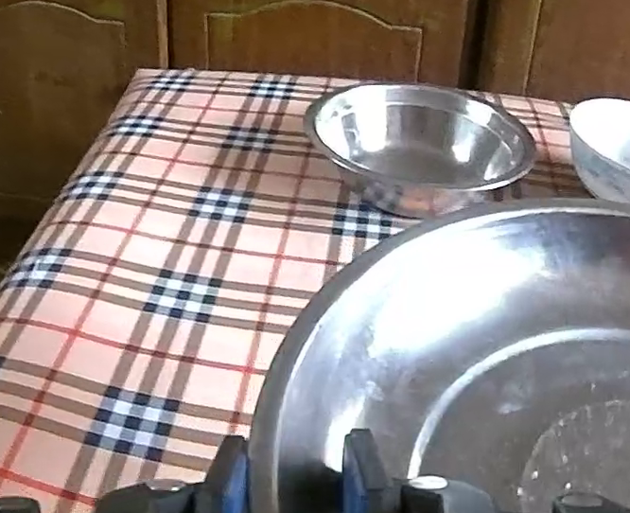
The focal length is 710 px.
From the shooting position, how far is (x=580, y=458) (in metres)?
0.18

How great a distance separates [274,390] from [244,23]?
0.75 metres

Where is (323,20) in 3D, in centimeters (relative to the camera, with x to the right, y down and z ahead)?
(1.0, -28.3, 81.6)

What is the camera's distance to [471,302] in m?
0.20

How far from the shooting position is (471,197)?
476 mm

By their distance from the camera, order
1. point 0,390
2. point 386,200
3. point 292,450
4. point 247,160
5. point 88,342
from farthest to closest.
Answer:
1. point 247,160
2. point 386,200
3. point 88,342
4. point 0,390
5. point 292,450

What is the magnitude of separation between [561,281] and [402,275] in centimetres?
5.6

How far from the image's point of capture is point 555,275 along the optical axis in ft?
0.69

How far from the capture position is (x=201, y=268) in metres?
0.44

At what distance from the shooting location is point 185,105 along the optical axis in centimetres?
62.2

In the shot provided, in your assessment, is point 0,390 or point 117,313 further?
point 117,313

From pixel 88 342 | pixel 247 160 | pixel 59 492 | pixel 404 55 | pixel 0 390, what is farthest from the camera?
pixel 404 55

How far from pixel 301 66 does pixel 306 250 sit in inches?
18.02

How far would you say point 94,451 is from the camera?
32.0 cm

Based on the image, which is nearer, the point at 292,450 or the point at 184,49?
the point at 292,450

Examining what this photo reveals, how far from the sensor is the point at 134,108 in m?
0.61

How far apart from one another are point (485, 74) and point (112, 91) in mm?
481

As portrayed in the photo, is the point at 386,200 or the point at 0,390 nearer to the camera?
the point at 0,390

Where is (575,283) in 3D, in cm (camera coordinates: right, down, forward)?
(8.2, 0.8, 21.2)

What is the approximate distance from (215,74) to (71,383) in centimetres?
41.5

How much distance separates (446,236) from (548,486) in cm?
7.6

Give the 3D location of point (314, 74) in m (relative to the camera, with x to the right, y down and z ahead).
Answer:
(0.000, -0.227, 0.861)

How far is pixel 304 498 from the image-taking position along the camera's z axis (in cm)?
14.8
